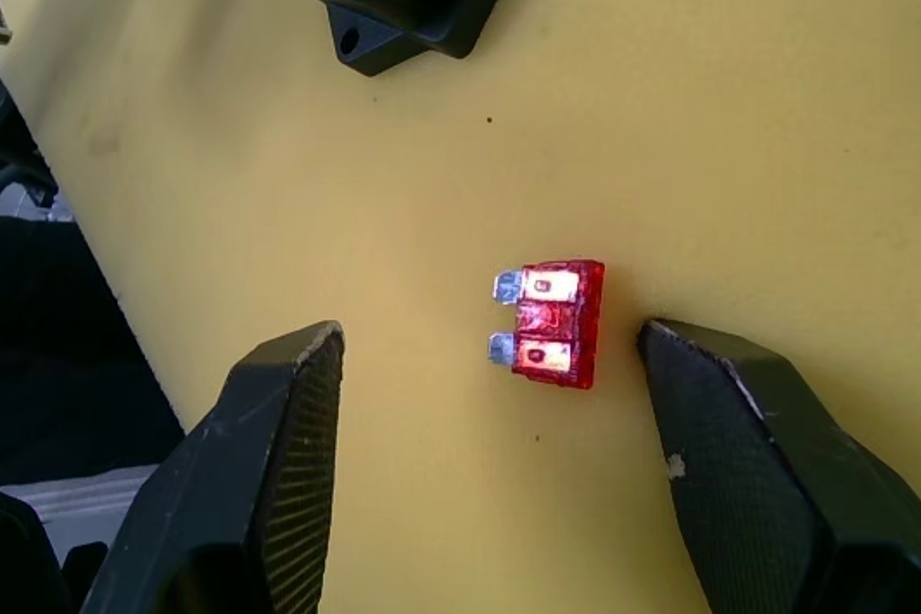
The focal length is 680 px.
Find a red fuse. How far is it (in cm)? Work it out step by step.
Pixel: (557, 294)
Edges: (539, 380), (551, 263)
Span in pixels = sqrt((551 - 539)^2 + (380 - 263)^2) = 118 px
Real span: about 1.8 cm
Depth = focal length * real span / span in pixels = 680 * 1.8 / 118 = 10.4 cm
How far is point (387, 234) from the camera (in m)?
0.137
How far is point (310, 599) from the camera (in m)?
0.076
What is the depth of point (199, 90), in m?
0.198
